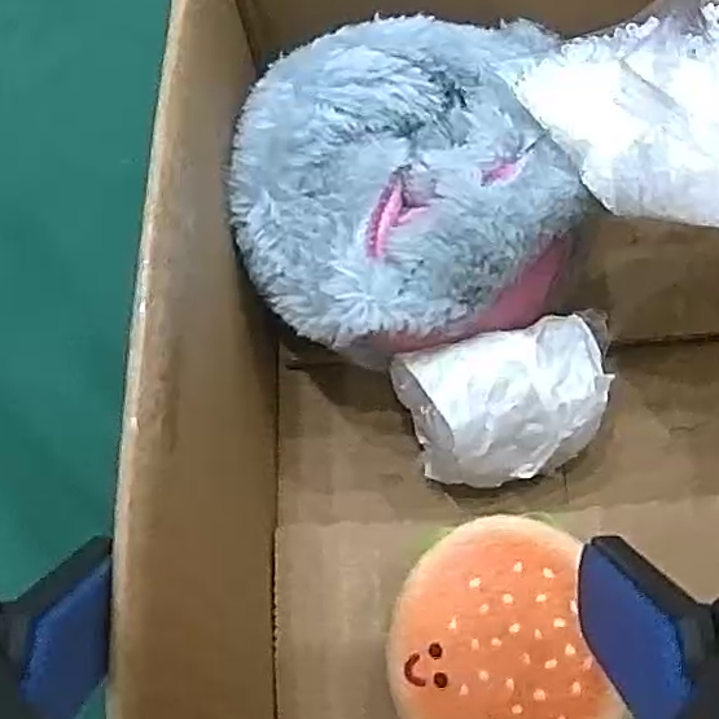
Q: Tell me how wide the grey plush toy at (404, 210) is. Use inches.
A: Maybe 2.8 inches.
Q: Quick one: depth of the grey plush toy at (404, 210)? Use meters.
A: Around 0.200 meters.
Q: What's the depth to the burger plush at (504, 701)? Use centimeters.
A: It's roughly 17.6 centimeters from the lens.
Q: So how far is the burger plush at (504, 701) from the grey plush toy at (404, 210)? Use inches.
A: Straight line: 4.0 inches.
